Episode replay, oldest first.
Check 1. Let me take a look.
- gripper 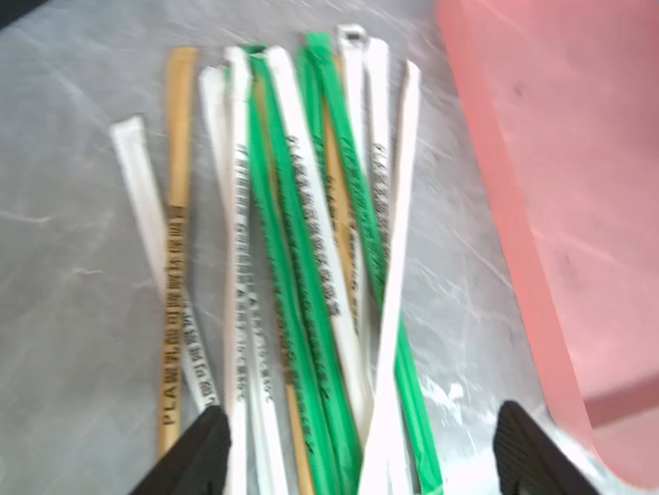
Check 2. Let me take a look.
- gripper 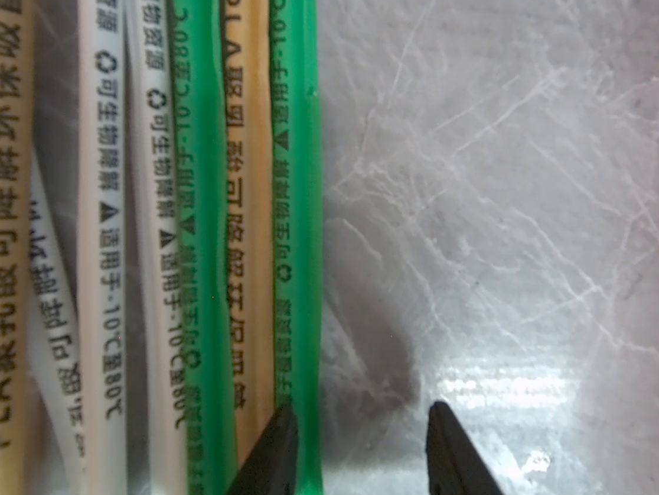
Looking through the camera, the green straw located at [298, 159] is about 3.7 inches away.
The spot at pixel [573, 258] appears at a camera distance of 3.9 inches.
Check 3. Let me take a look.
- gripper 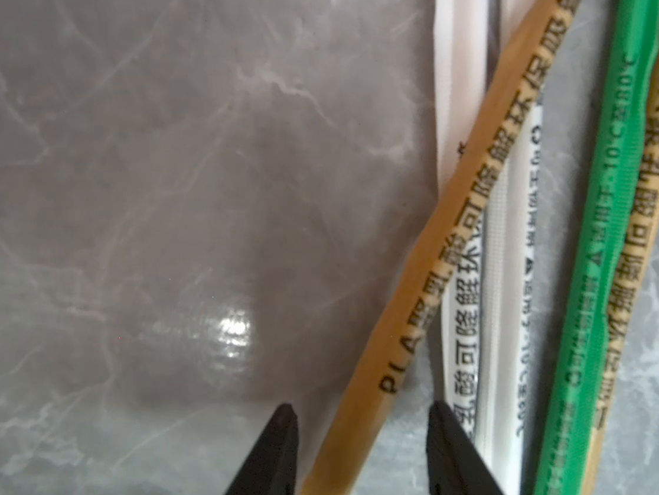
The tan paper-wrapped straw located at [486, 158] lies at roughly 3.1 inches from the camera.
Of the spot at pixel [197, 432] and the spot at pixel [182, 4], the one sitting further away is the spot at pixel [197, 432].
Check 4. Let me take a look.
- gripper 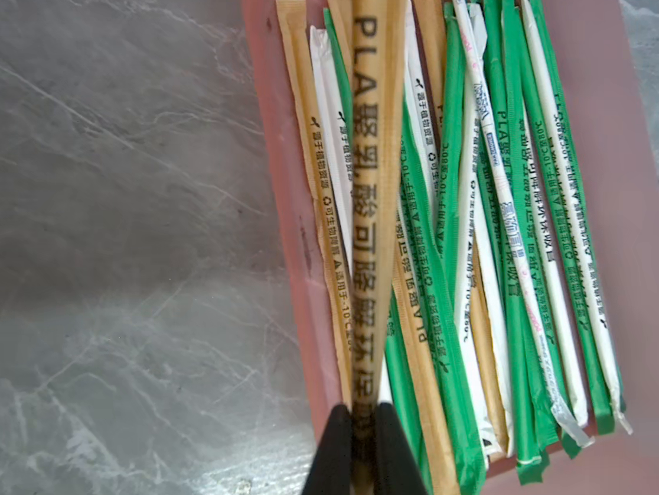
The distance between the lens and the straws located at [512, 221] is 7.4 inches.
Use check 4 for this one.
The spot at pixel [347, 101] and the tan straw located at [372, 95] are 5.6 inches apart.
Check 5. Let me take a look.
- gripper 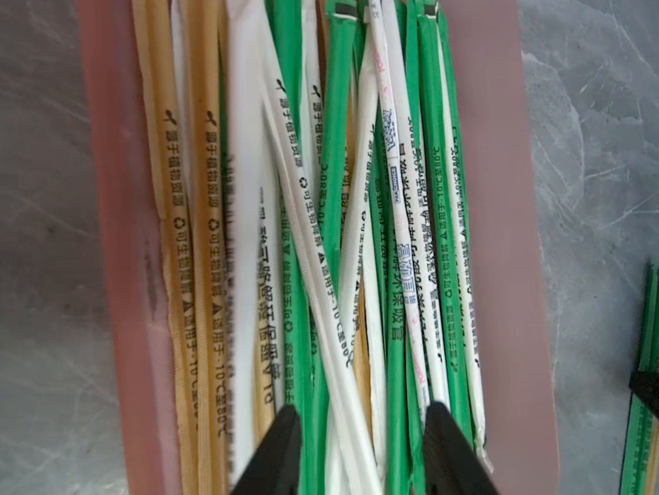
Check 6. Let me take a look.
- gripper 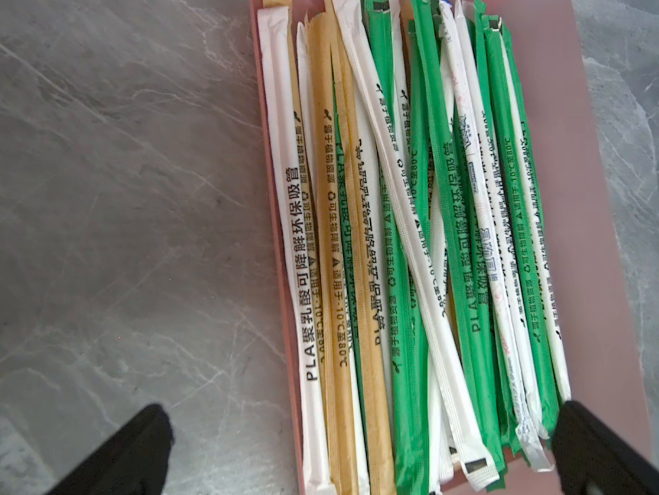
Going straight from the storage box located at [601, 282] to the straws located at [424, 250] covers 4.6 inches.
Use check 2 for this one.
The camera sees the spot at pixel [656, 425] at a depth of 4.3 inches.
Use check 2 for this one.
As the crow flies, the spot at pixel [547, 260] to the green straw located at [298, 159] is 2.7 inches.
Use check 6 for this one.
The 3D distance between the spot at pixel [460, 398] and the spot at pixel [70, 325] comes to 6.6 inches.
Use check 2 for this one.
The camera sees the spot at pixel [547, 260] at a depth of 3.9 inches.
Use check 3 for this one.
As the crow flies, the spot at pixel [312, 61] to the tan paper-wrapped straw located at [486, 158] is 1.7 inches.
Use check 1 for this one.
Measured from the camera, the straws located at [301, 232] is 8.2 inches away.
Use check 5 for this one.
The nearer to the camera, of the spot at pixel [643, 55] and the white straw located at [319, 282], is the white straw located at [319, 282].
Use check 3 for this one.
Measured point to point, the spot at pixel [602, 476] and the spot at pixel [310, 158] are 4.6 inches apart.
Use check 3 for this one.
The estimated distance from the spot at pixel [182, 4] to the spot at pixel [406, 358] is 3.5 inches.
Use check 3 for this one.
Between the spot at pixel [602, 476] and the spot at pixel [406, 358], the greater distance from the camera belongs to the spot at pixel [602, 476].
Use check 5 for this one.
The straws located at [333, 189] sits 6.8 inches from the camera.
